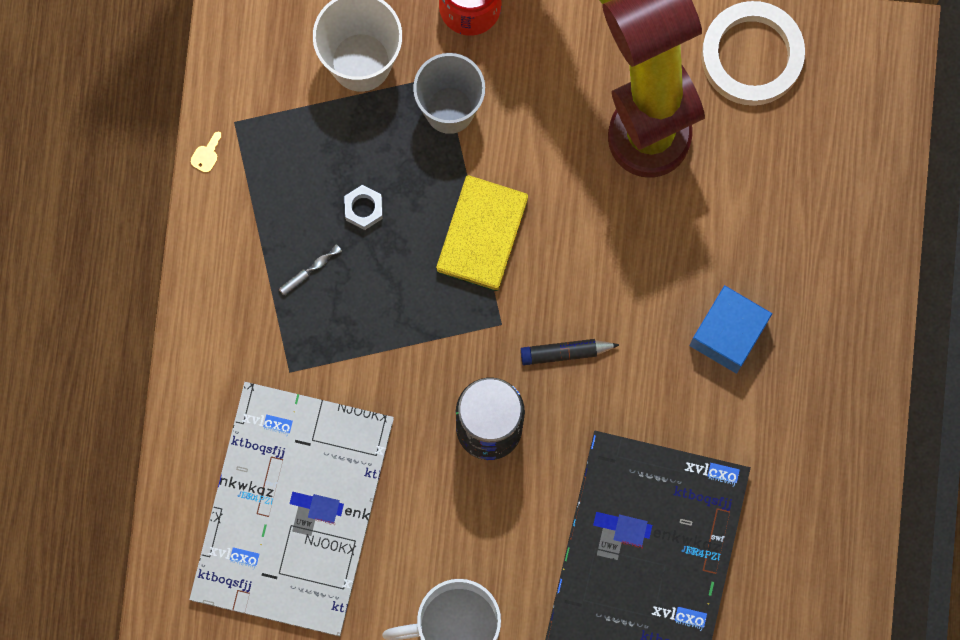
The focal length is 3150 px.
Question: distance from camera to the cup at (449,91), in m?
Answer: 3.33

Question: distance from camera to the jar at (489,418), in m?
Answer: 3.13

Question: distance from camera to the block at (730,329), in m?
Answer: 3.24

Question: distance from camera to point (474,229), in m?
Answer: 3.29

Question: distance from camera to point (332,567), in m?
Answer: 3.24

